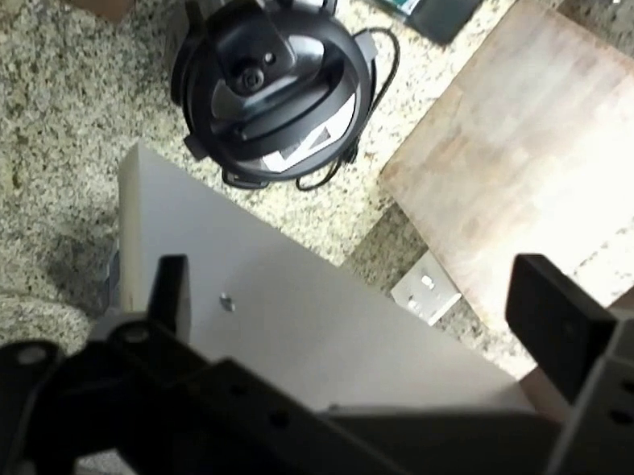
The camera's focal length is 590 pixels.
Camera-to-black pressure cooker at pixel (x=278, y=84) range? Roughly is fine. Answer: 67 cm.
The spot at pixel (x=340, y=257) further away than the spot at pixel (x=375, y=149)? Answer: Yep.
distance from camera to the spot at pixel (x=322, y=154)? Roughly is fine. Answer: 76 cm.
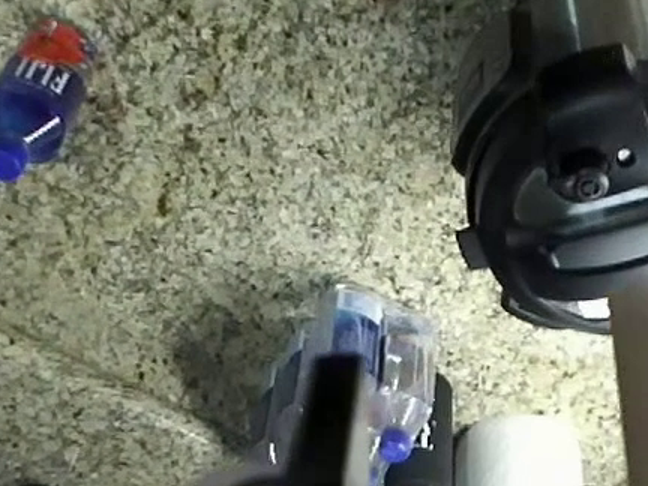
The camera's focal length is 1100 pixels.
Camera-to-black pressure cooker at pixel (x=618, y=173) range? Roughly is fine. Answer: 74 cm.
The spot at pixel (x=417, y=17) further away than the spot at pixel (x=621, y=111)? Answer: Yep.
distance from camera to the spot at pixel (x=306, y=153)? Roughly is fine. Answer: 108 cm.
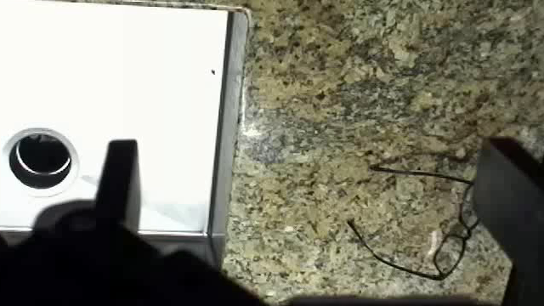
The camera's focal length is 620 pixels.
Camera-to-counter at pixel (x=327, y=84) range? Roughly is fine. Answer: 77 cm.
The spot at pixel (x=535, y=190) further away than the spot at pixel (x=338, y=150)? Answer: Nope.
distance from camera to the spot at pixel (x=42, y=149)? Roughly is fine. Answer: 90 cm.
